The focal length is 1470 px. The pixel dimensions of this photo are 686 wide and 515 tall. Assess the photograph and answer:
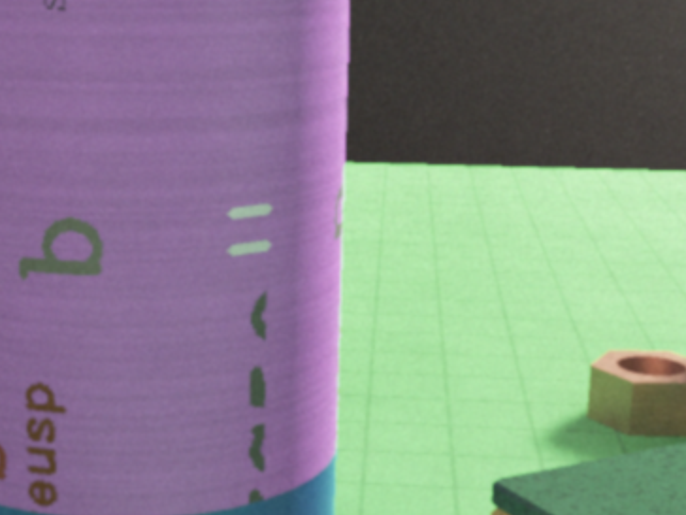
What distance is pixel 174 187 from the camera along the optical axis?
26.1 cm

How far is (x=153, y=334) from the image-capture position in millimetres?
266

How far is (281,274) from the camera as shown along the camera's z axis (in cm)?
27.7

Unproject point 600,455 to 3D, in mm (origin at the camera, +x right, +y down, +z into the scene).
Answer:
(73, 57, 427)

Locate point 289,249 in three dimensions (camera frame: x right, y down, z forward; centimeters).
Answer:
(-1.0, -0.1, 27.7)

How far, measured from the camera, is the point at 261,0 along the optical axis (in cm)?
26.1

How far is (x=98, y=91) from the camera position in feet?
0.834

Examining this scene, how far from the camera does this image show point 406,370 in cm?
50.0

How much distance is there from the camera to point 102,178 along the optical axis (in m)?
0.258

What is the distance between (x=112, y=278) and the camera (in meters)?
0.262

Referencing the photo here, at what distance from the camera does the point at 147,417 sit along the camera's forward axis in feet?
0.883
